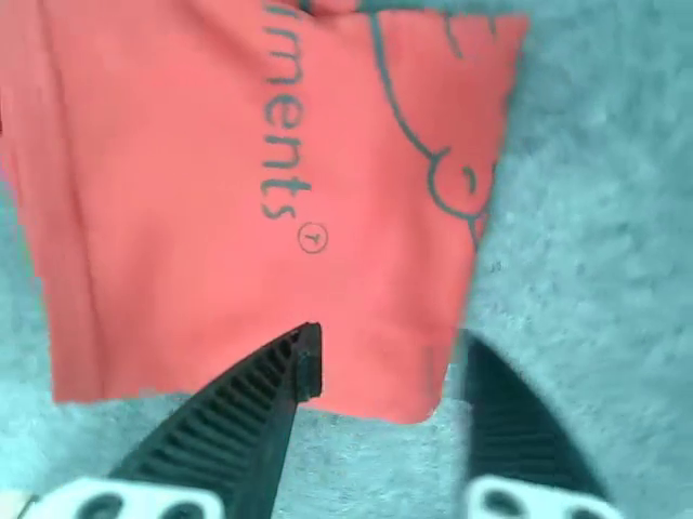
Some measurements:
From the camera, how far is the spot at pixel (261, 163)?
A: 11.6 cm B: 7.4 cm C: 18.1 cm

C

Which is nearer in depth, the spot at pixel (519, 430) or the red shirt at pixel (237, 196)?
A: the spot at pixel (519, 430) B: the red shirt at pixel (237, 196)

A

From the camera, how far is the spot at pixel (314, 140)?
A: 10.5 cm B: 17.7 cm C: 6.2 cm

B

I'd like to know how much farther the spot at pixel (9, 444) is than the spot at pixel (29, 273) from where the camera is.
A: 3.5 cm B: 1.8 cm C: 6.9 cm D: 0.9 cm

A

I need to know if the spot at pixel (187, 184) is closer than 30 cm to the camera.
A: Yes B: No

A

